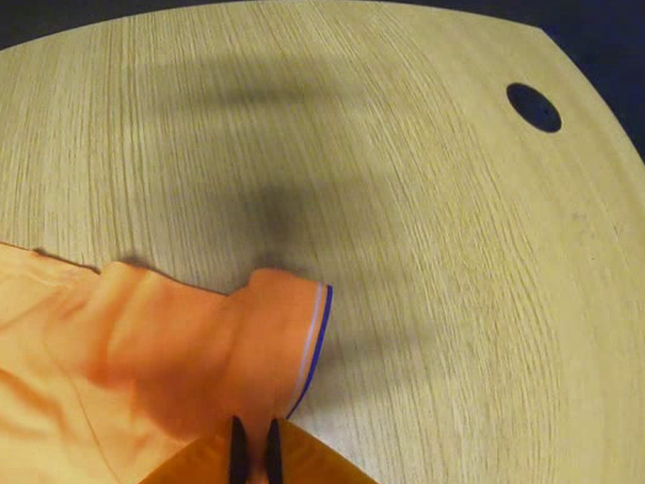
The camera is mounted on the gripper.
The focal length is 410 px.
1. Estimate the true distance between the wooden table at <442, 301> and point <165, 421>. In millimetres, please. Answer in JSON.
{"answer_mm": 147}
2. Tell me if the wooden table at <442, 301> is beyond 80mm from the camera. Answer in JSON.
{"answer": true}
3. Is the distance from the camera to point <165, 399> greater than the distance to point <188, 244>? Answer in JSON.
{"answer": false}
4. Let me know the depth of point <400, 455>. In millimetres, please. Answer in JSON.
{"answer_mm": 164}
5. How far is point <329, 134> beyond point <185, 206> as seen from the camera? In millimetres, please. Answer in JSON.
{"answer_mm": 32}
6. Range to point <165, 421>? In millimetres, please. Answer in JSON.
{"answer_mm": 139}
